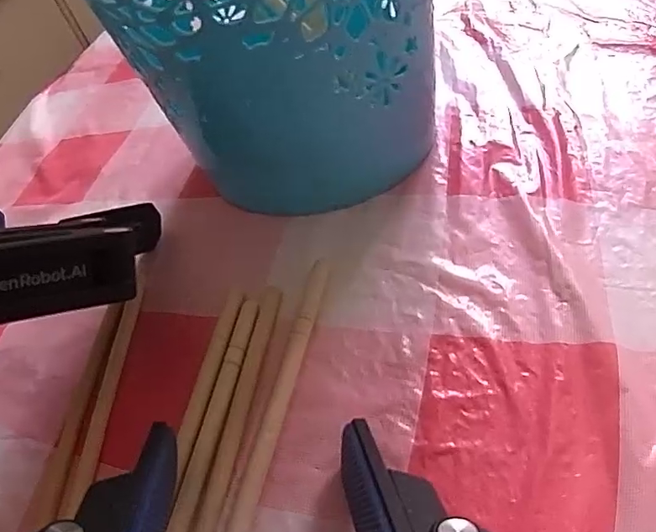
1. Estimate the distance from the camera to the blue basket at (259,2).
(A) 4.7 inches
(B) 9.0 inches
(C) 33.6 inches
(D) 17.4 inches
(A) 4.7 inches
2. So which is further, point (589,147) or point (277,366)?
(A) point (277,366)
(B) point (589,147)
(B) point (589,147)
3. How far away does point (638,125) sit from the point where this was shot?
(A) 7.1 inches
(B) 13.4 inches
(A) 7.1 inches
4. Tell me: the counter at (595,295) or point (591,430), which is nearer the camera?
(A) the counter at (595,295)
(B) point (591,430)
(B) point (591,430)
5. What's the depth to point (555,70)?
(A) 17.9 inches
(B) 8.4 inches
(B) 8.4 inches
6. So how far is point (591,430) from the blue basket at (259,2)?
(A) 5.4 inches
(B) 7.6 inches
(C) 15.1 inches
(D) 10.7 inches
(A) 5.4 inches
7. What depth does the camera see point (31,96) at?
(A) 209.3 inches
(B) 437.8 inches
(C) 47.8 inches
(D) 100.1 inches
(C) 47.8 inches
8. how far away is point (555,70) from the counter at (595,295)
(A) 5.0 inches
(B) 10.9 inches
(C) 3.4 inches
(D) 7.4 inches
(A) 5.0 inches
